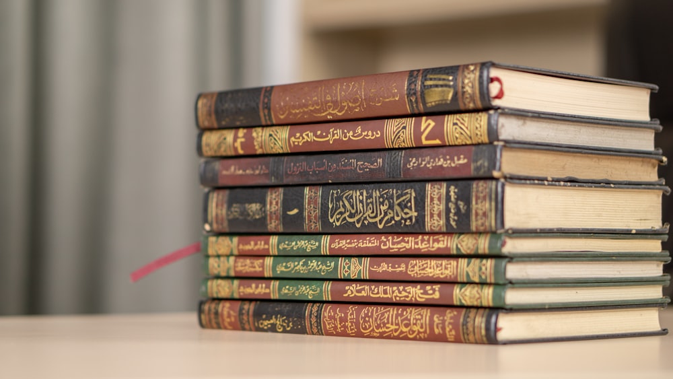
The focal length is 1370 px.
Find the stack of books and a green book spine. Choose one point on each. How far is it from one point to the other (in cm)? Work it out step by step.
Stack of books: pixel (434, 207), depth ≈ 82.8 cm
Green book spine: pixel (355, 244), depth ≈ 86.7 cm
Difference across the image ≈ 5.3 cm
Depth difference = 86.7 - 82.8 = 3.9 cm
Total distance = √(difference across the image² + depth difference²) = √(5.3² + 3.9²) = 6.6 cm
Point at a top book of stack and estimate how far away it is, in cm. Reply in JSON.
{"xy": [427, 95], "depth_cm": 82.6}
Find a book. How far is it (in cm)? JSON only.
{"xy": [431, 320], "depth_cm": 83.0}
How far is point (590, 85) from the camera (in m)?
0.857
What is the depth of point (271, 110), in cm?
90.7
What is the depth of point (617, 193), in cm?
86.1
